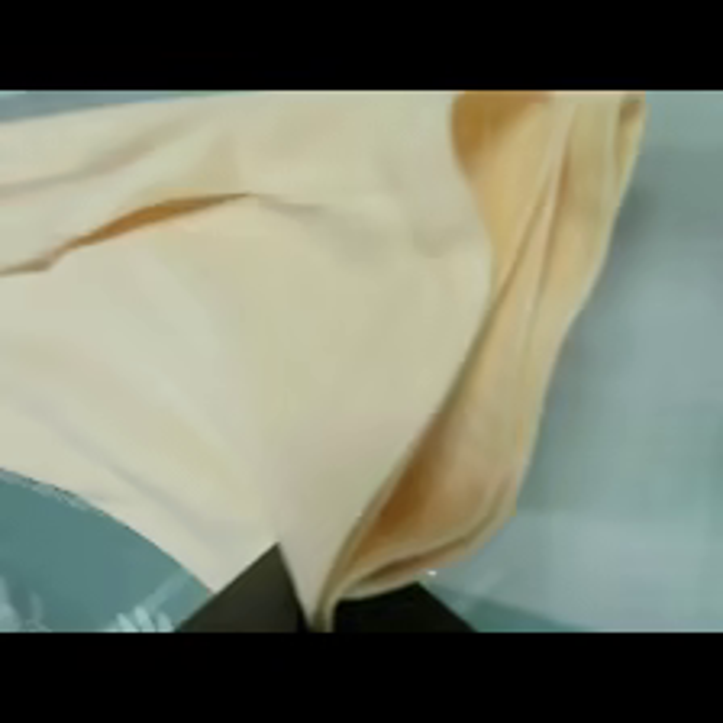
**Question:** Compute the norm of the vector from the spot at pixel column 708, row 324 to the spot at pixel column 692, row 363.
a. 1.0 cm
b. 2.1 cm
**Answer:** a

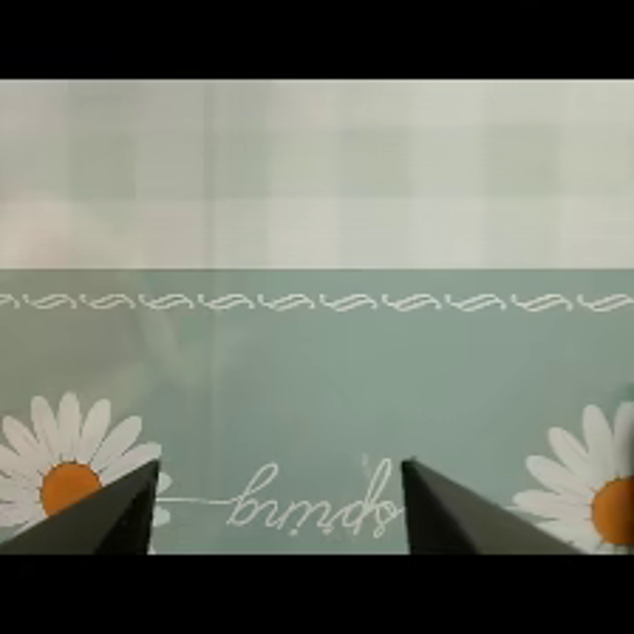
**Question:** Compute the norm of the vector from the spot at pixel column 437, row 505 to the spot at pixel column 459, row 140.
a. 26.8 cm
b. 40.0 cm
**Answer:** a

